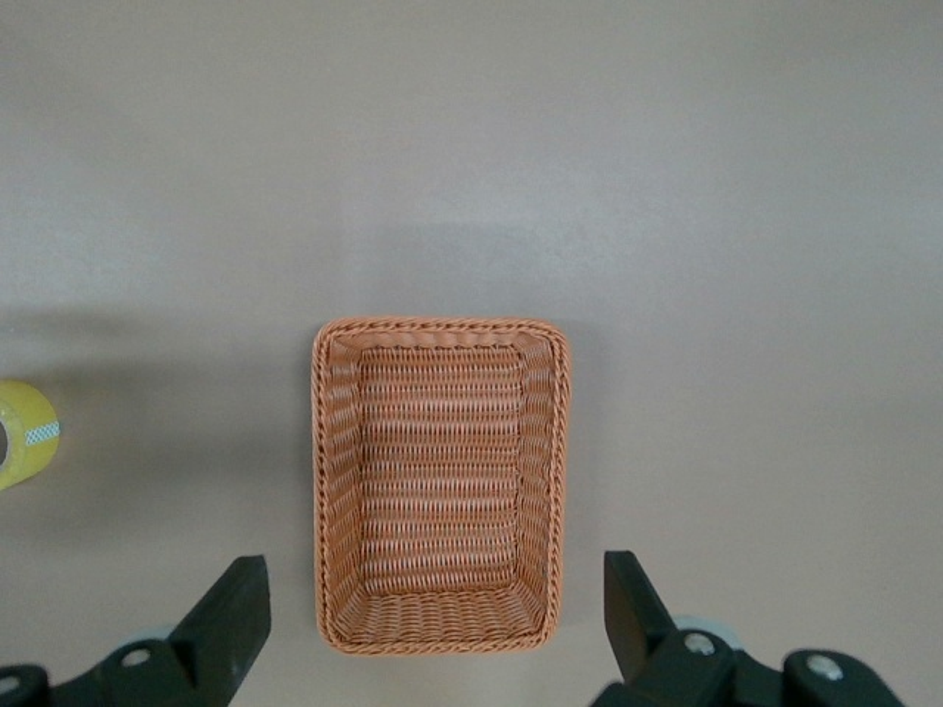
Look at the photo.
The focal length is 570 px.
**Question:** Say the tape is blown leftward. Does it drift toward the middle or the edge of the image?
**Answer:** The edge

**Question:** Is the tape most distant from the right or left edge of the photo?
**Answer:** Right

